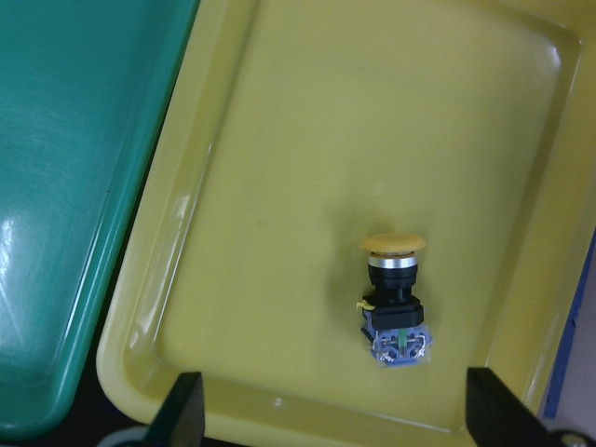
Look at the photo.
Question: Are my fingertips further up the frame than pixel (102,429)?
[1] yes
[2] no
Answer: 1

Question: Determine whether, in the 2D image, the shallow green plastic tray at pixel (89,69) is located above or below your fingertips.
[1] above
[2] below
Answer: 1

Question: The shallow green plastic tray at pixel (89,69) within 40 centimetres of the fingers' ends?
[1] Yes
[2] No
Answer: 1

